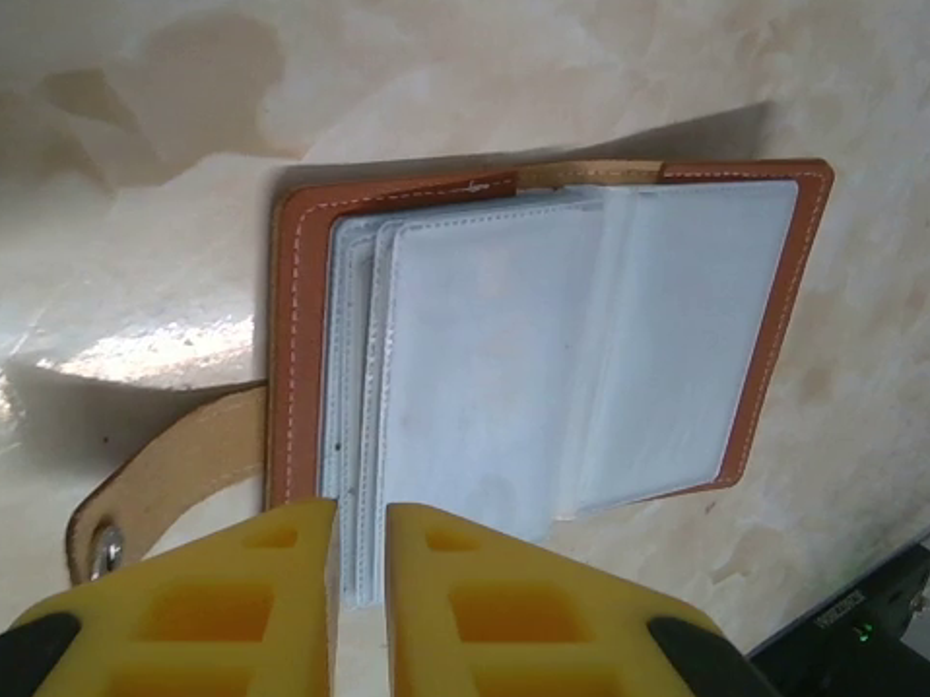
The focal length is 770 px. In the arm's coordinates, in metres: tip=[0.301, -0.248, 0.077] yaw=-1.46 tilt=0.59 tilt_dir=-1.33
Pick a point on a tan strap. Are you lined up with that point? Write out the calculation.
Tan strap: at (208, 451)
Spot straight below the gripper: (178, 339)
Gap right in the picture ≈ 0.002 m
Gap up in the picture ≈ -0.024 m
Picture right, in the arm's axes = (cos(yaw), sin(yaw)) = (cos(-1.46), sin(-1.46)) = (0.111, -0.994)
Picture up, in the arm's axes = (-sin(yaw), cos(yaw)) = (0.994, 0.111)
Move = gap right × picture right + gap up × picture up = 0.002 × (0.111, -0.994) + (-0.024) × (0.994, 0.111) = (-0.024, -0.005) m
Target = tip + move = (0.301, -0.248) + (-0.024, -0.005) = (0.277, -0.253) m
Length of the move = √((-0.024)² + (-0.005)²) = 0.025 m
Lined up (within 0.02 m)? 0.025 ≥ 0.02, so no
